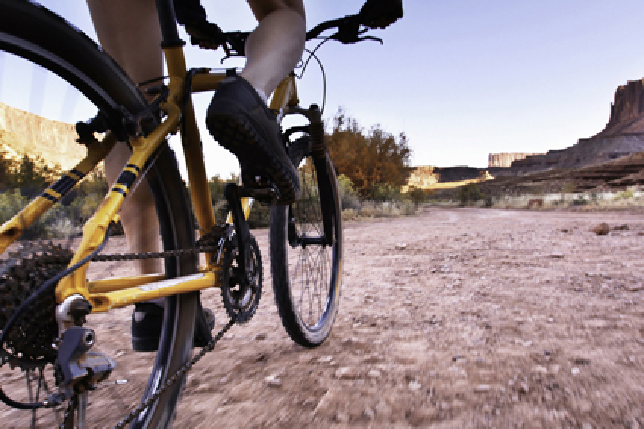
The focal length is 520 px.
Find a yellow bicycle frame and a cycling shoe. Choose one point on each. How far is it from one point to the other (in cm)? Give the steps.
Yellow bicycle frame: at (117, 196), depth ≈ 66.5 cm
Cycling shoe: at (252, 137), depth ≈ 74.0 cm
Offset across the image ≈ 18.2 cm
Depth offset = 74.0 - 66.5 = 7.5 cm
Straight-line distance = √(offset across the image² + depth offset²) = √(18.2² + 7.5²) = 19.7 cm
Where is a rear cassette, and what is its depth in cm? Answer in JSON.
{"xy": [11, 299], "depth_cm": 55.7}
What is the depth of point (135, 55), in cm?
94.9
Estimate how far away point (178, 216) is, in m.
0.826
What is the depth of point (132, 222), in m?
0.850
